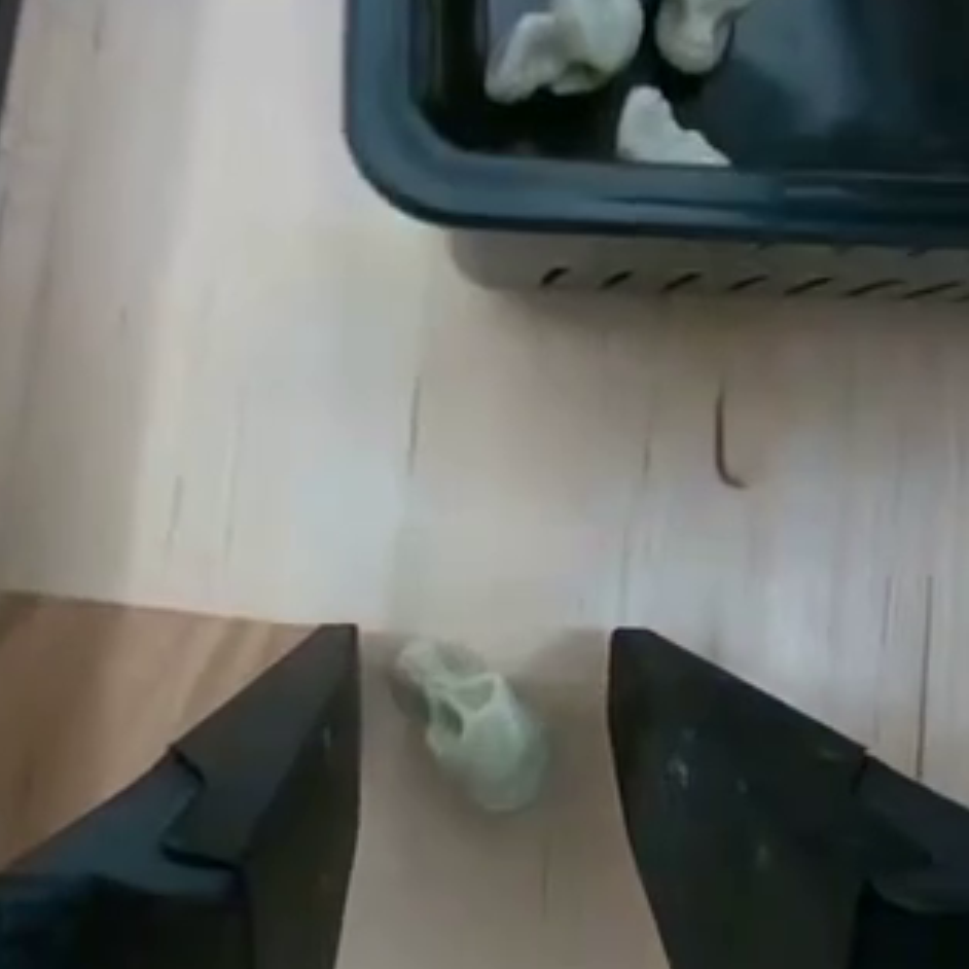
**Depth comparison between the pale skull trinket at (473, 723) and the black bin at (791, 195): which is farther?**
the pale skull trinket

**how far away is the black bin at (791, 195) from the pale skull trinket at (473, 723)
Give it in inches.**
about 2.6 in

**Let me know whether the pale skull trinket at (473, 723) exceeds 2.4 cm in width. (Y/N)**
N

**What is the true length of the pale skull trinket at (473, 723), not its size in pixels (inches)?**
about 0.9 in

